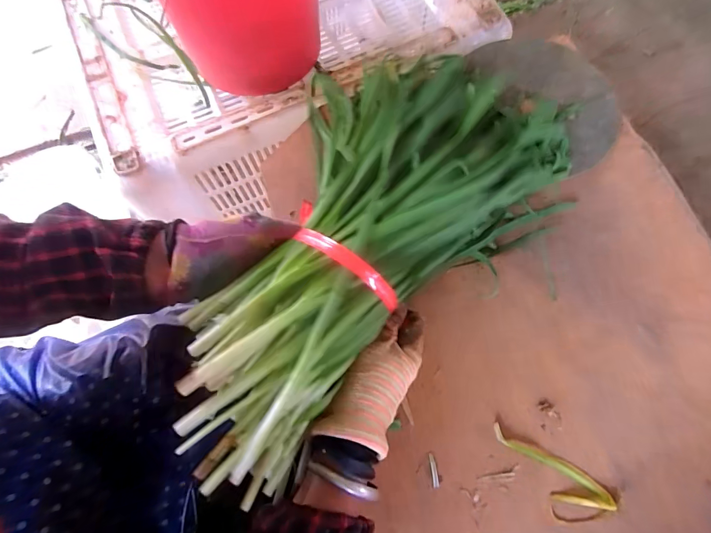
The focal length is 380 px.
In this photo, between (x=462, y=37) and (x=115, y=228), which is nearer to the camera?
(x=115, y=228)

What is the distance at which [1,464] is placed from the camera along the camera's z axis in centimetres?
28.7

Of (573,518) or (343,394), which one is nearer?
(343,394)

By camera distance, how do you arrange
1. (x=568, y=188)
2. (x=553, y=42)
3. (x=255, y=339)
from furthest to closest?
(x=553, y=42) → (x=568, y=188) → (x=255, y=339)

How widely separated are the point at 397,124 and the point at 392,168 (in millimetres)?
56

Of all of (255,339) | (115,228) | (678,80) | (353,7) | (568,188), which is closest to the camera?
(255,339)

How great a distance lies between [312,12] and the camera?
43.8 centimetres

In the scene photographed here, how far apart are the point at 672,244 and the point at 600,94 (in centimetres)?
20.2

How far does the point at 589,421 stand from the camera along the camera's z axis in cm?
36.5

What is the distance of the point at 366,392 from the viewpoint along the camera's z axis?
0.916ft

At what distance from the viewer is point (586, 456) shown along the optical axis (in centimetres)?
35.5

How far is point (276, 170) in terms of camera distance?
467 mm

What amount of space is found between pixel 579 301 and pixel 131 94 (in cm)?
60.9

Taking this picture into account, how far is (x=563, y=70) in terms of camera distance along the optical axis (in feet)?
1.60

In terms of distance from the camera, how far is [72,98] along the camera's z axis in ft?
3.14

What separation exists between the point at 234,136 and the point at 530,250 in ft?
1.25

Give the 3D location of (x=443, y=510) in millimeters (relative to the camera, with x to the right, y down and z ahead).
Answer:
(78, 219, 345)

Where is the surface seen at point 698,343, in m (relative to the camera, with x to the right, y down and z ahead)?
(0.344, 0.077, 0.385)

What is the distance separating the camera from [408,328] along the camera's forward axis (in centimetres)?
32.6

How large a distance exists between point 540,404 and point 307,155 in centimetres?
36.8

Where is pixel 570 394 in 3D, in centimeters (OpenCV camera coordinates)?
(20.8, 12.4, 37.3)

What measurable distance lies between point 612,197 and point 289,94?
0.41 metres

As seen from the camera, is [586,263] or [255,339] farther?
[586,263]
